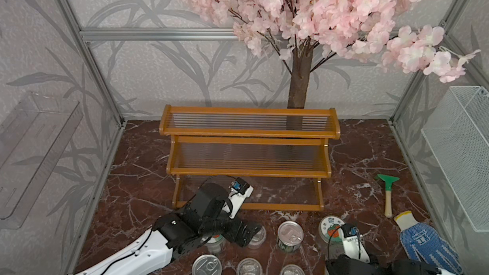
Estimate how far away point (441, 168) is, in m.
0.821
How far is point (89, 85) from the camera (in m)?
1.066
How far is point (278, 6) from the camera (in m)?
0.571
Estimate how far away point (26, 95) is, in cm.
76.0
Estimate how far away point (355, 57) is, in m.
0.644
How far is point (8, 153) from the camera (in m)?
0.707
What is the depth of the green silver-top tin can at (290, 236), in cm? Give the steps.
Endpoints: (290, 220), (290, 251)
True span ≈ 8.7 cm
Apparent span = 251 - 220 = 31 px
Focal length ≈ 290 px
Depth = focal length · true span / apparent span = 290 · 8.7 / 31 = 81.4 cm
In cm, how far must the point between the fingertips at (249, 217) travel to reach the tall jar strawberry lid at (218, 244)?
12.6
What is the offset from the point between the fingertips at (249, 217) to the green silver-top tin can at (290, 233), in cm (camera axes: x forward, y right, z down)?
6.4, 12.2, 6.3
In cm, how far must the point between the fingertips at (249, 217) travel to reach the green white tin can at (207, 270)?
16.8
